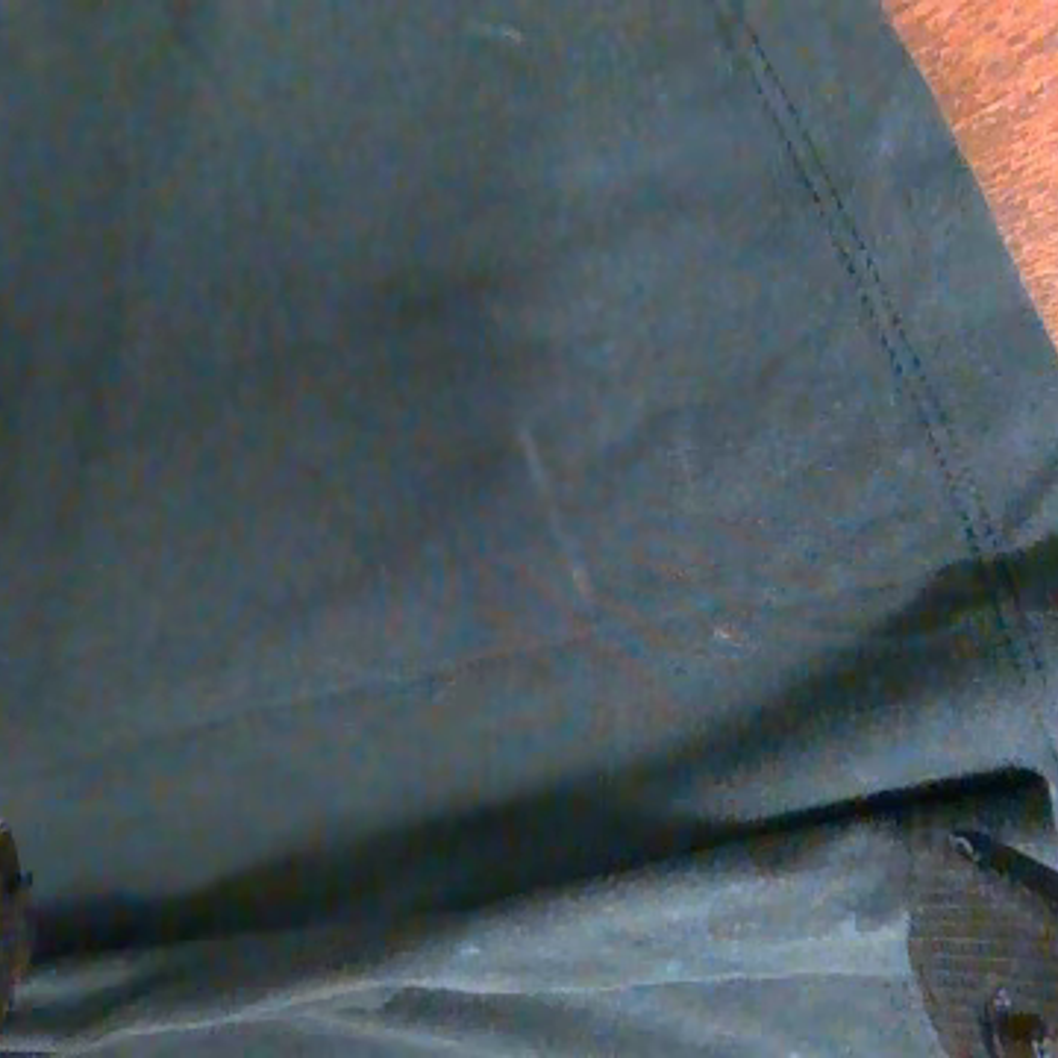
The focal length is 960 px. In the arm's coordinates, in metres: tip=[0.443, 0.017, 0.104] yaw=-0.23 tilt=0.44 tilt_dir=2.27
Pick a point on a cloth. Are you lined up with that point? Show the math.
Cloth: pixel (318, 454)
Spot straight below the gripper: (663, 607)
Offset right in the image ≈ -0.081 m
Offset up in the image ≈ 0.029 m
Image right, in the arm's axes = (cos(yaw), sin(yaw)) = (cos(-0.23), sin(-0.23)) = (0.974, -0.228)
Image up, in the arm's axes = (-sin(yaw), cos(yaw)) = (0.228, 0.974)
Move = offset right × image right + offset up × image up = -0.081 × (0.974, -0.228) + 0.029 × (0.228, 0.974) = (-0.072, 0.047) m
New position = tip + move = (0.443, 0.017) + (-0.072, 0.047) = (0.371, 0.064) m
Length of the move = √((-0.072)² + 0.047²) = 0.086 m
Lined up (within 0.02 m)? 0.086 ≥ 0.02, so no
